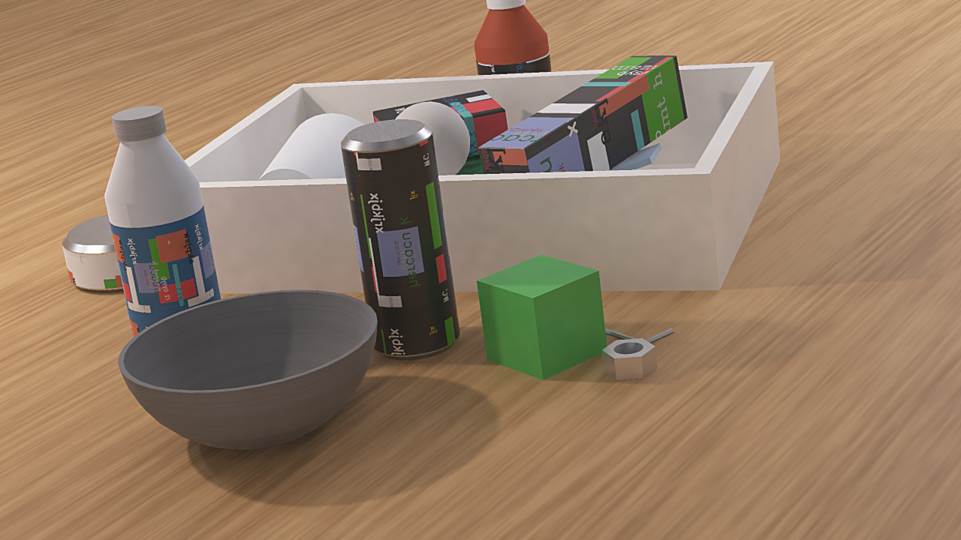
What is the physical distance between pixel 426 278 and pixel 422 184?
0.184 ft

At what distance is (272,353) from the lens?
103.0 cm

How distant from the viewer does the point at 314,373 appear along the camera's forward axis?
91.4 cm

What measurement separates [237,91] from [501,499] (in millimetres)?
952

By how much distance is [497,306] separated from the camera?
1.009 meters

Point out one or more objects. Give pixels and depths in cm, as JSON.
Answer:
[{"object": "nut", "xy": [629, 359], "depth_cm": 97.8}, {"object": "box", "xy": [594, 121], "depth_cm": 118.9}]

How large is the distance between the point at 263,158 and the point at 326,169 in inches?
5.40

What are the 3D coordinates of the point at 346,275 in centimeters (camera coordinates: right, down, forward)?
(-8.7, 0.4, 116.4)

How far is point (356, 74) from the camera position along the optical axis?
1748 millimetres

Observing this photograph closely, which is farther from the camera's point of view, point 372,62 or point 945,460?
point 372,62

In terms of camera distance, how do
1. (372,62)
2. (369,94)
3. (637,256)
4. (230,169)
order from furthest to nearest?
(372,62) → (369,94) → (230,169) → (637,256)

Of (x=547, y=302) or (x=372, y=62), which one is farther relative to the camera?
(x=372, y=62)

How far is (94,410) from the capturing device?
1.035 meters

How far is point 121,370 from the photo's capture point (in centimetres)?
94.6

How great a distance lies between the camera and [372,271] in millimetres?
1031

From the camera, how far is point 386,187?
100.7 cm

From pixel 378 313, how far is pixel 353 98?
15.32 inches

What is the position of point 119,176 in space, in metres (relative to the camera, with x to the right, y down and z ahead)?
(-0.212, -0.055, 1.052)
